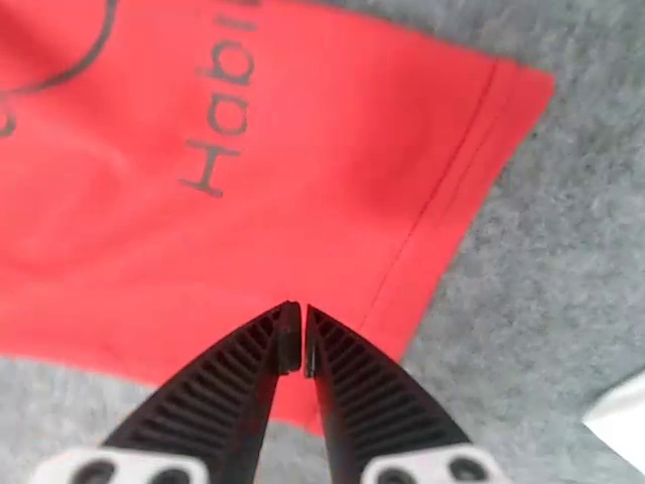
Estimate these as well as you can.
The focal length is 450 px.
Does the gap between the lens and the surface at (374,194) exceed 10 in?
no

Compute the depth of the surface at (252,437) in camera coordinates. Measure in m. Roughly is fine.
roughly 0.09 m

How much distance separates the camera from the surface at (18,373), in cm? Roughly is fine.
roughly 20 cm

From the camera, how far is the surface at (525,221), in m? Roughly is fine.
roughly 0.15 m

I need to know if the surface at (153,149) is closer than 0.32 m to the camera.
yes

